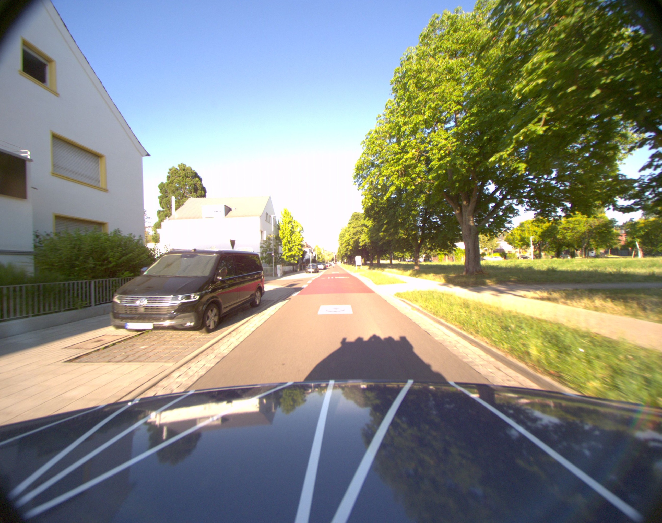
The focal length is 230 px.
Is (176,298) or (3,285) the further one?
(3,285)

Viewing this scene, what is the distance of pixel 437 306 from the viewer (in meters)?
7.83

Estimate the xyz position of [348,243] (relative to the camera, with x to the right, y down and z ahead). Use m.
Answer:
(3.71, -4.64, 52.16)

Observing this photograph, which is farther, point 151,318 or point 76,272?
point 76,272

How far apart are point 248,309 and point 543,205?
17282mm

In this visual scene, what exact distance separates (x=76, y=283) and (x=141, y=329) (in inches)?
165

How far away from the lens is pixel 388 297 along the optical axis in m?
11.3

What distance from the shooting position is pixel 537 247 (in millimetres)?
45547

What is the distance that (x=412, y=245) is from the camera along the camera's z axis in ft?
75.3

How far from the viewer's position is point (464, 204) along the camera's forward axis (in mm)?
14250

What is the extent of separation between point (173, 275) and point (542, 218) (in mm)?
20967

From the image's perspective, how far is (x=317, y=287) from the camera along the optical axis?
49.3ft

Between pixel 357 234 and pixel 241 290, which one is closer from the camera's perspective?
pixel 241 290

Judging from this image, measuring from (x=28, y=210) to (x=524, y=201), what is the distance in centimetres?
2107

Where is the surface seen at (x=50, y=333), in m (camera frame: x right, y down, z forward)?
(-6.81, 1.69, 5.63)

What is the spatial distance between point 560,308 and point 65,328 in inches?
533

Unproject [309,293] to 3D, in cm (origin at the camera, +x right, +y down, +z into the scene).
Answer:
(-122, 155, 1225)

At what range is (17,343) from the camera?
5.04 metres

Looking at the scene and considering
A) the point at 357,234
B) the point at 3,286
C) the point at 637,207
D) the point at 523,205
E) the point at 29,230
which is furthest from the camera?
the point at 357,234

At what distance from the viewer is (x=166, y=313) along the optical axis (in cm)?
444

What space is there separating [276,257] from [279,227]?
632 centimetres

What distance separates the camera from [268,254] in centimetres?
2912

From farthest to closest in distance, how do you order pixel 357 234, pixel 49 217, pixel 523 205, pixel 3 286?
1. pixel 357 234
2. pixel 523 205
3. pixel 49 217
4. pixel 3 286
